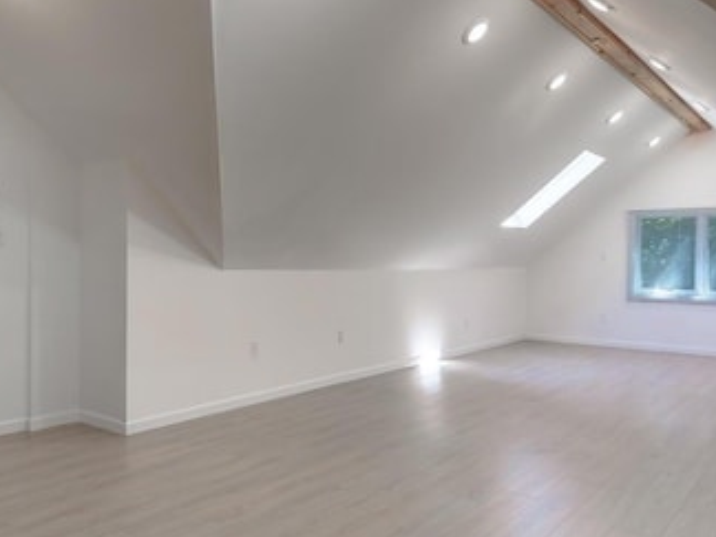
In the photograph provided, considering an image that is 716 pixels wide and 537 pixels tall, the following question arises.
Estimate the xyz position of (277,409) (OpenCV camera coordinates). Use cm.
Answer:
(-60, 102, 462)

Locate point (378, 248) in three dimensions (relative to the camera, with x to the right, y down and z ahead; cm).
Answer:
(15, -16, 554)

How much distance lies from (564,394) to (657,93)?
2.75 m

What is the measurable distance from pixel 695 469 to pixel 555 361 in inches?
139

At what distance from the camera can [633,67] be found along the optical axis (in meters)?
5.08

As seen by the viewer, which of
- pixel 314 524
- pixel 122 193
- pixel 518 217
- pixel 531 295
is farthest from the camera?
pixel 531 295

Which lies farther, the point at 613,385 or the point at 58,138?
the point at 613,385

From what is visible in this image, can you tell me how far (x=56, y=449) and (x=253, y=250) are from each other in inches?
68.6

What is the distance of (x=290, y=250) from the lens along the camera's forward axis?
4673mm

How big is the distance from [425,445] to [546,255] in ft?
17.8

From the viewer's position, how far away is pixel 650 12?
3050mm

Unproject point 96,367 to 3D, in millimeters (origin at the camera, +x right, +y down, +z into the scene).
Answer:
(-1698, 644, 4031)

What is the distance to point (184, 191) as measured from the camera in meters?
3.78

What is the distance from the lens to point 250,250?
4371 mm

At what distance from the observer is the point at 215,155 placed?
331 centimetres

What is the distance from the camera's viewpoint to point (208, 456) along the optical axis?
3513 millimetres

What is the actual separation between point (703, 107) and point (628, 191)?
2455 mm

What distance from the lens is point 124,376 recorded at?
3.85 m

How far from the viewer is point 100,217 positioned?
3.99 m

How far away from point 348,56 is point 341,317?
2841 millimetres

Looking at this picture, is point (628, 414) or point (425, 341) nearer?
point (628, 414)

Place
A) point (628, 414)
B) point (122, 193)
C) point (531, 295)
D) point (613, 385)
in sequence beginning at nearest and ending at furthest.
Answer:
point (122, 193), point (628, 414), point (613, 385), point (531, 295)

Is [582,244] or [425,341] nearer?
[425,341]
